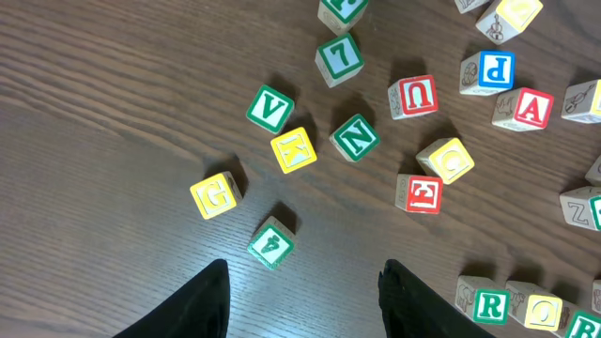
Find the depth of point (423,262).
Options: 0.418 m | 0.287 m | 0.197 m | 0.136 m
0.287 m
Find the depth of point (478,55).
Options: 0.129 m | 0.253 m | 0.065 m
0.253 m
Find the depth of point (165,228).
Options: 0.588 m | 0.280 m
0.280 m
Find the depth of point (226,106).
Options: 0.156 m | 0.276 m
0.276 m
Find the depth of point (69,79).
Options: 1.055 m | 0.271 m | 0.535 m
0.271 m
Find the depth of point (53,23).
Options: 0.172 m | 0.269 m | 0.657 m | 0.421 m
0.269 m
